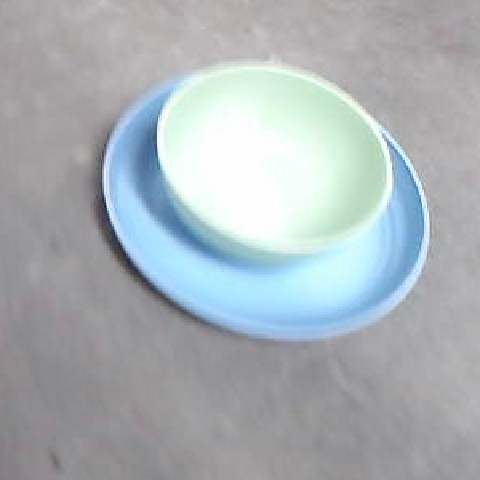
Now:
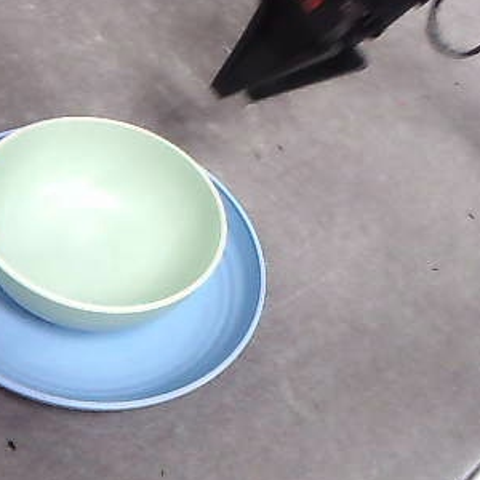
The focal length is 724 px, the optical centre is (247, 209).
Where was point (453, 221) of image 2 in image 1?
out of view
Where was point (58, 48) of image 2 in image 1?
[60, 17]
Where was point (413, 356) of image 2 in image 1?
[468, 318]
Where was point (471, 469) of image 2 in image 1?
out of view
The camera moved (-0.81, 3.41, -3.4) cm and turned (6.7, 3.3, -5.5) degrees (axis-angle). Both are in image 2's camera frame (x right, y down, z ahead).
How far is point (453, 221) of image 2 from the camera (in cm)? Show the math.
Match in image 1: out of view, so can't triangulate
Depth by eye ≈ 57.6 cm
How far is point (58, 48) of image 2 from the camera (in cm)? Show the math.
Match in image 1: (60, 17)
Lens distortion: small
Without the rotation = (60, 17) rotated by (-6.7, -3.3, 5.5) degrees = (35, 84)
Shift in y = 84 − 48 = 36 px
Pixels from centre = 84 − 209 = -125 px
Depth = (focal length × move down − pixels from centre × move ahead) / shift = (724 × 3.41 − (-125) × (-3.4)) / 36 = (2468.84 − 425) / 36 = 2043.84 / 36 = 56.8 cm
